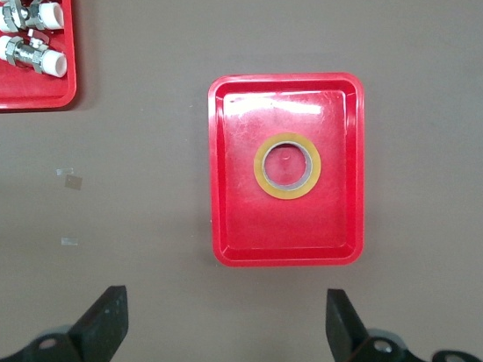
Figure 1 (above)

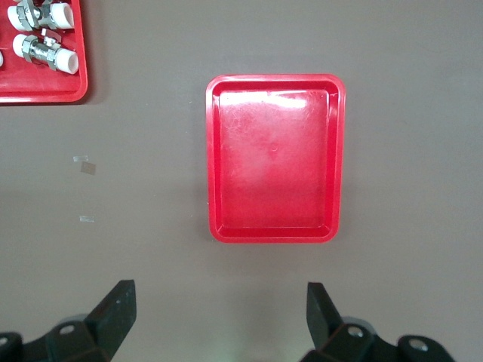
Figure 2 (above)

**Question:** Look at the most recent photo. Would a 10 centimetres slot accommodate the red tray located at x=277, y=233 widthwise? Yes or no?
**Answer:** No

